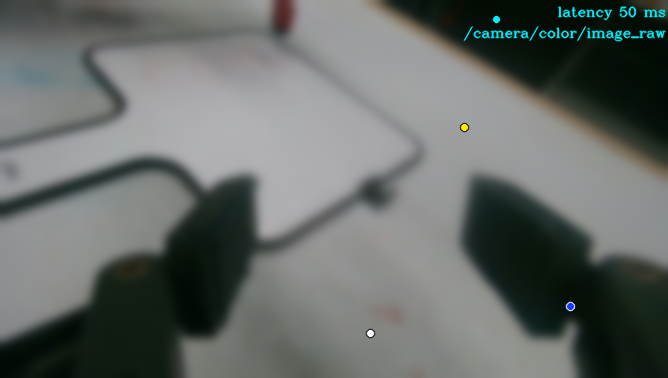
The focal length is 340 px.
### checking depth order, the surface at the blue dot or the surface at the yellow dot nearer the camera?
the surface at the blue dot

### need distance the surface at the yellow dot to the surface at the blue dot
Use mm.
255 millimeters

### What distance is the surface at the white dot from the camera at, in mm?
150 millimeters

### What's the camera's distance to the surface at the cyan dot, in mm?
1636 millimeters

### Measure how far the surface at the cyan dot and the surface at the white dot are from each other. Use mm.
1885 millimeters

